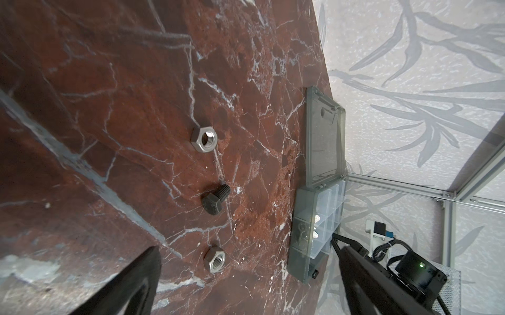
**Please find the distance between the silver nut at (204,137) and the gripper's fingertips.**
0.12 m.

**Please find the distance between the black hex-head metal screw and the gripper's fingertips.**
0.10 m.

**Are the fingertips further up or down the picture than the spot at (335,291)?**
Up.

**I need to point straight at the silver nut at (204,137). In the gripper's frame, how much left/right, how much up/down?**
0.05 m left, 0.02 m up.

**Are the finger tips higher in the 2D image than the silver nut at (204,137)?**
No.

